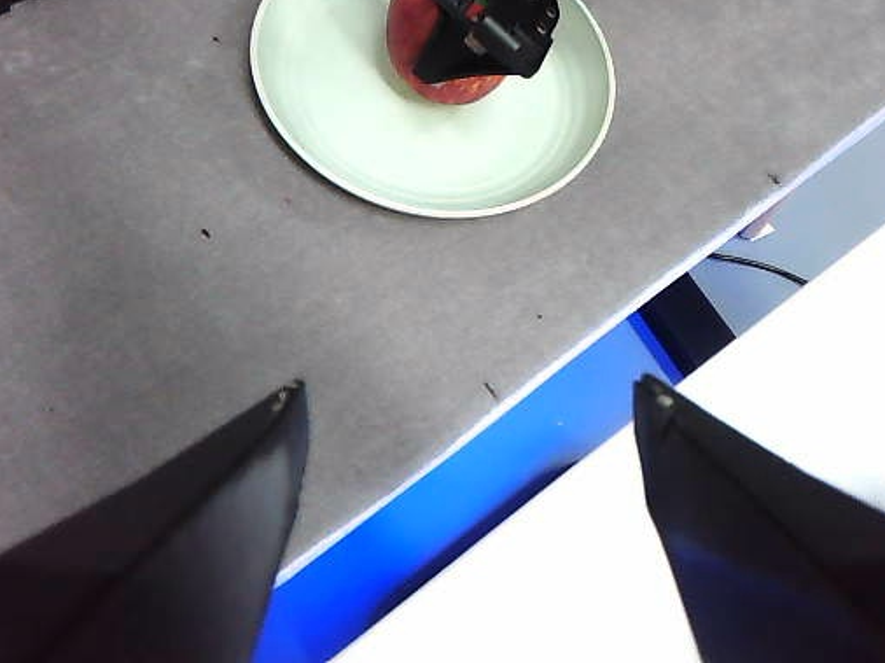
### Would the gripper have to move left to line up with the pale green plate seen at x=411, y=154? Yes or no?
yes

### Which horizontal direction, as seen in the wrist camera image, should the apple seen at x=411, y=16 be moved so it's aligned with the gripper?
right

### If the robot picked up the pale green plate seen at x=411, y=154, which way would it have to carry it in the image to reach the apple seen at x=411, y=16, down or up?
up

